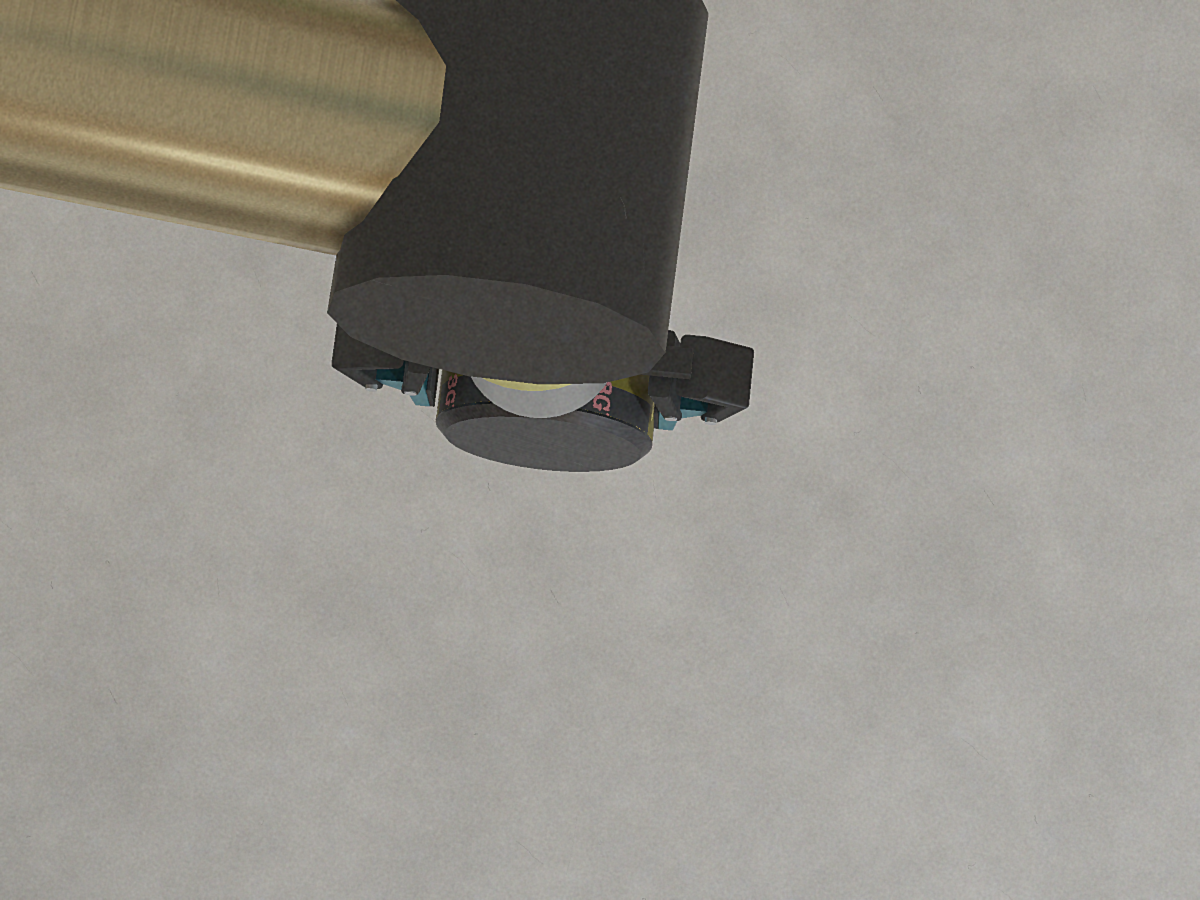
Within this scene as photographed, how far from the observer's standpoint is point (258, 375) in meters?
1.395

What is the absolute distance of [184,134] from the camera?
781 mm

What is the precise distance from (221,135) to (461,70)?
71mm

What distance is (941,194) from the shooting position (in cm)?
141.6

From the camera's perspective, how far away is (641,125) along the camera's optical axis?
0.804 m

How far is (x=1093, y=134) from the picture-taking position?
142.3 centimetres

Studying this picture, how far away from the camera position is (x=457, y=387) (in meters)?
1.064

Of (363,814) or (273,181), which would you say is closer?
(273,181)

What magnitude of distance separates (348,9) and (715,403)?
0.896 ft

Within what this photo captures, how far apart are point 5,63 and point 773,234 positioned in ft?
2.263

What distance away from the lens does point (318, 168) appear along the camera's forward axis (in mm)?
791

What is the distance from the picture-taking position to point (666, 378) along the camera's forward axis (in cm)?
102.1

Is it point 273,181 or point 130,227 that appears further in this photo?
point 130,227

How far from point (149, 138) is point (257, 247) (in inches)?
24.90

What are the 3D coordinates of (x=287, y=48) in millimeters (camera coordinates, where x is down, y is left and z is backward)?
(-113, 88, -786)

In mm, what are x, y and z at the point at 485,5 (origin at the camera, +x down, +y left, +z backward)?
(-127, 33, -797)

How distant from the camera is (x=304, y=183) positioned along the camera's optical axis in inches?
31.23

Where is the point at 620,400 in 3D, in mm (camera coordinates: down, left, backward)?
(-19, -8, -1057)

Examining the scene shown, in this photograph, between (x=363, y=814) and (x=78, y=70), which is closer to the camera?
(x=78, y=70)

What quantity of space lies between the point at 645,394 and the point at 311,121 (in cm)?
30.9

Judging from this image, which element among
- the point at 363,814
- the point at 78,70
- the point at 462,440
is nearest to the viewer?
the point at 78,70

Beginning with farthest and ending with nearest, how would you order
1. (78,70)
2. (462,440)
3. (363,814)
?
(363,814), (462,440), (78,70)

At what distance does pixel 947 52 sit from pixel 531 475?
12.20 inches
